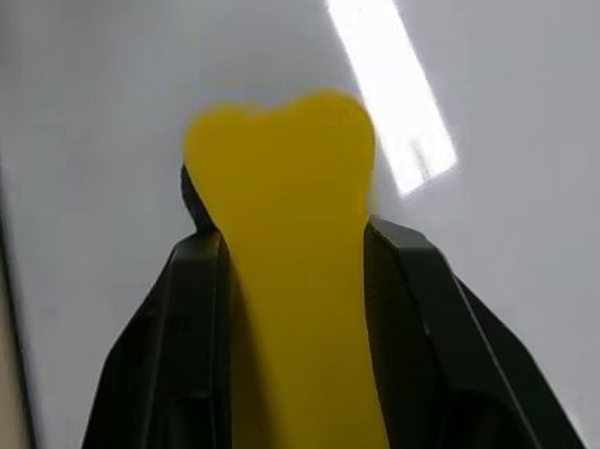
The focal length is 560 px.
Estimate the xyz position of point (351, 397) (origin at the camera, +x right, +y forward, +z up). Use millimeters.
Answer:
(8, 93, -28)

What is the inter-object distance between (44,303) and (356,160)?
96mm

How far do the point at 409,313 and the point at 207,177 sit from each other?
0.135 ft

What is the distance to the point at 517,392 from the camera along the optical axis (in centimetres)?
6.6

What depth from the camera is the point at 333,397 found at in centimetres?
9.3

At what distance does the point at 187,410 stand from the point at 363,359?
0.129 feet

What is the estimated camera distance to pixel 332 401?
0.306ft

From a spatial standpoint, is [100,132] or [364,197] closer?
[364,197]

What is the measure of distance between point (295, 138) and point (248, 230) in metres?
0.018

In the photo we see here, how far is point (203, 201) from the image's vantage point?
3.72 inches

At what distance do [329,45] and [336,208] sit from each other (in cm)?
6.5

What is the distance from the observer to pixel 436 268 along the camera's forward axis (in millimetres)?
79

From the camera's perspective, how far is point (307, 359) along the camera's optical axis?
3.70 inches

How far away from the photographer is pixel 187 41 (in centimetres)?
14.8

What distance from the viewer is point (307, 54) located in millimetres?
144

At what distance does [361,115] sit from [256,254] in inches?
1.20

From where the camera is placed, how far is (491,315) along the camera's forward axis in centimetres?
7.4

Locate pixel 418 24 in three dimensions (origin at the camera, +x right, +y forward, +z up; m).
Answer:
(0.030, 0.142, 0.051)

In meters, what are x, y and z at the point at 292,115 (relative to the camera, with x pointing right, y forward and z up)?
(-0.001, 0.096, 0.019)

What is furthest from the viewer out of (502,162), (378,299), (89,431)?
(502,162)

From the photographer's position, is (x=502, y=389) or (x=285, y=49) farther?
(x=285, y=49)

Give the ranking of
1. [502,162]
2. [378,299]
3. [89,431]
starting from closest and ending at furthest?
1. [89,431]
2. [378,299]
3. [502,162]

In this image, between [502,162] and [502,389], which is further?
[502,162]
